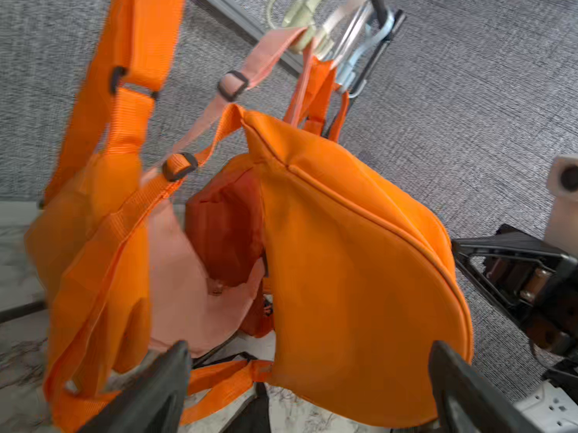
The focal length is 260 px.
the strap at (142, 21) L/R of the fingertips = left
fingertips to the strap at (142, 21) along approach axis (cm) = 12
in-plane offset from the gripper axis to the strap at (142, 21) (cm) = left by 9 / up by 11
